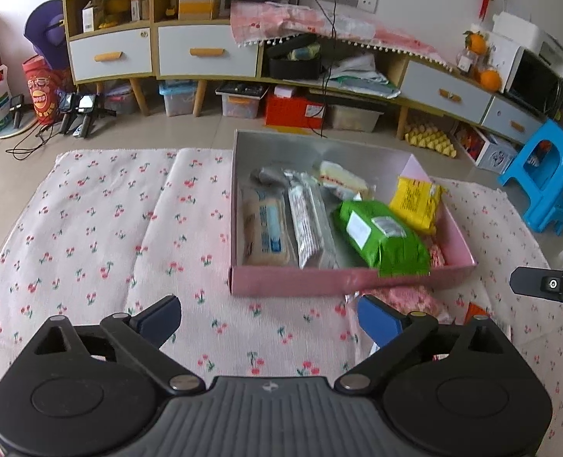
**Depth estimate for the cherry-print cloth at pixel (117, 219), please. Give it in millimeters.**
The distance from the camera to the cherry-print cloth at pixel (117, 219) is 273 millimetres.

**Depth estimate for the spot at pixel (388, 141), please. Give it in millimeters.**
The distance from the camera to the spot at pixel (388, 141) is 1123 millimetres.

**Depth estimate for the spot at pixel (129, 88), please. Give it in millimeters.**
The distance from the camera to the spot at pixel (129, 88) is 934 millimetres.

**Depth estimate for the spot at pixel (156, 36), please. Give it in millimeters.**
The distance from the camera to the spot at pixel (156, 36) is 762 millimetres.

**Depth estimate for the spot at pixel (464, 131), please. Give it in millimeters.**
The distance from the camera to the spot at pixel (464, 131) is 1246 millimetres.

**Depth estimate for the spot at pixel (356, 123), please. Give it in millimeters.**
The distance from the camera to the spot at pixel (356, 123) is 1102 millimetres.

